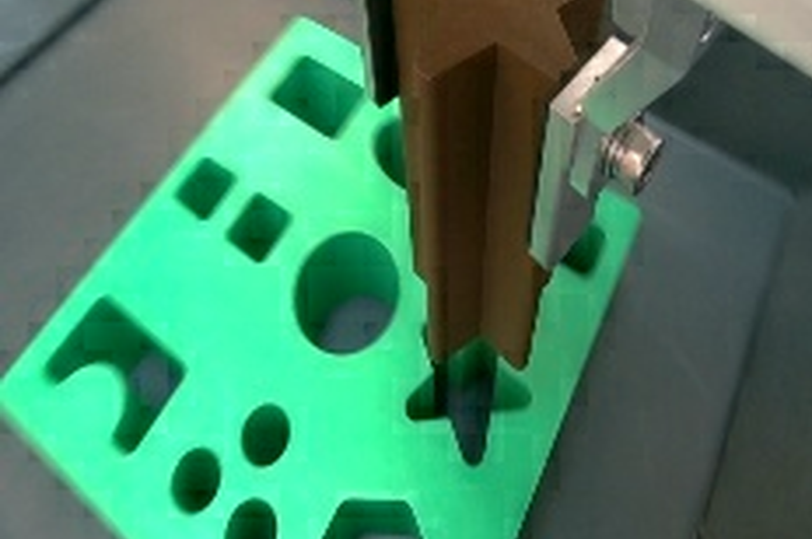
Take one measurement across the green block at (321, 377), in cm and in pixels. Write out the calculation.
True size ≈ 23.0 cm
Edge pixels: (105, 253), (530, 497)
Size in pixels = √((530 - 105)² + (497 - 253)²) = 490 px
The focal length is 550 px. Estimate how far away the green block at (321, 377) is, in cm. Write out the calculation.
Distance from the camera = focal length · true size / size in pixels = 550 · 23.0 / 490 = 25.8 cm
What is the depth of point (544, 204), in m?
0.124
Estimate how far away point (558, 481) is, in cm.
27.9
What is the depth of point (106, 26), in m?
0.428
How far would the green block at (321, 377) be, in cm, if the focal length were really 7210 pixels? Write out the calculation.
Distance from the camera = focal length · true size / size in pixels = 7210 · 23.0 / 490 = 338.4 cm
